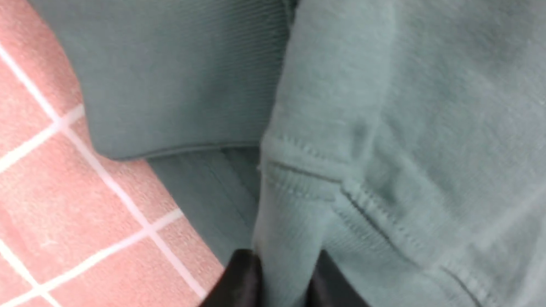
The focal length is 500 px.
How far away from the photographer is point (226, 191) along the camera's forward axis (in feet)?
0.455

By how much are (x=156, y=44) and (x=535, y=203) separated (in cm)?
10.6

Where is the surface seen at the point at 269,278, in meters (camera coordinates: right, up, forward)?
(-0.001, -0.024, 0.094)

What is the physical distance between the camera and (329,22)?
4.15 inches

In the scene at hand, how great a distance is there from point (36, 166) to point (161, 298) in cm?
5.7

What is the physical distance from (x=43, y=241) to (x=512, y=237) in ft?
0.457

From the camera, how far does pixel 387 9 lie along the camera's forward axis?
11.0 cm

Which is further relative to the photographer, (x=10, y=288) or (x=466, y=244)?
(x=10, y=288)

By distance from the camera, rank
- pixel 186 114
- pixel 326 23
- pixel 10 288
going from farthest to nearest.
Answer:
1. pixel 10 288
2. pixel 186 114
3. pixel 326 23

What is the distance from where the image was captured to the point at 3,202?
15.3 centimetres

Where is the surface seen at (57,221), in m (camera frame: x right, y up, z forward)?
(-0.067, -0.021, 0.153)

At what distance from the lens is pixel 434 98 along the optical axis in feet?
0.396

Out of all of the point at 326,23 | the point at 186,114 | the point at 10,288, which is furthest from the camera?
the point at 10,288

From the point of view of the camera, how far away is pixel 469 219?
13.1 centimetres

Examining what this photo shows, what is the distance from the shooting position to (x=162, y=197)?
14.7 cm

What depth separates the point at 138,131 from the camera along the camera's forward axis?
0.133 meters

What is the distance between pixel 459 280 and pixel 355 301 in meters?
0.063

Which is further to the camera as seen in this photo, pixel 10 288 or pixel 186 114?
pixel 10 288

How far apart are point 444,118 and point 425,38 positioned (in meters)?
0.020

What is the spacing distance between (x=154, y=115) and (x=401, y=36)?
0.065 meters

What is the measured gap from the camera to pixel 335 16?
105 mm

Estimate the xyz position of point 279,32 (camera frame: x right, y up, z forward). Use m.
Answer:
(0.002, 0.029, 0.118)

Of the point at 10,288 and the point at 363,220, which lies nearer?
the point at 363,220
